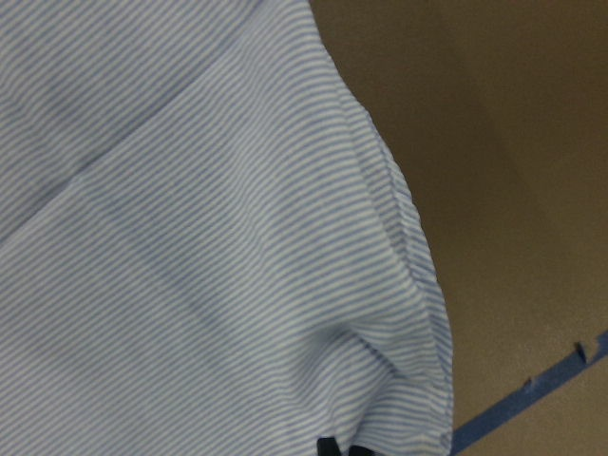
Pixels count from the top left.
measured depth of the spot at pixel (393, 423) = 15.0 centimetres.
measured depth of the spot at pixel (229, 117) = 17.9 centimetres.
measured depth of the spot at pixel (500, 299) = 19.5 centimetres.
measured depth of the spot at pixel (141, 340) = 18.9 centimetres.
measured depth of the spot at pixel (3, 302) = 18.4 centimetres.
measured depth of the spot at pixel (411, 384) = 15.7 centimetres.
